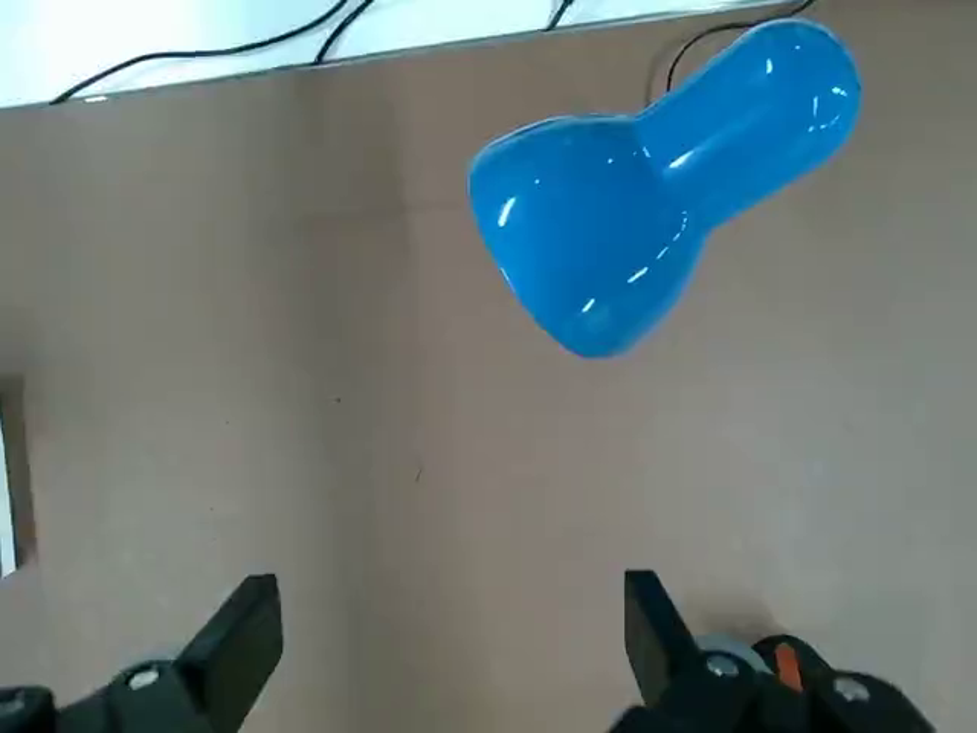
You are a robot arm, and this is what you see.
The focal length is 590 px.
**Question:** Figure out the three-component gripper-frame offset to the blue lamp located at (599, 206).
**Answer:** 49 millimetres right, 107 millimetres up, 78 millimetres forward.

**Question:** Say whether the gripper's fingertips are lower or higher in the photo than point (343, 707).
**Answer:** Higher.

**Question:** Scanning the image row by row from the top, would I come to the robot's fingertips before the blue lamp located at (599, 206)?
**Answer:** No.

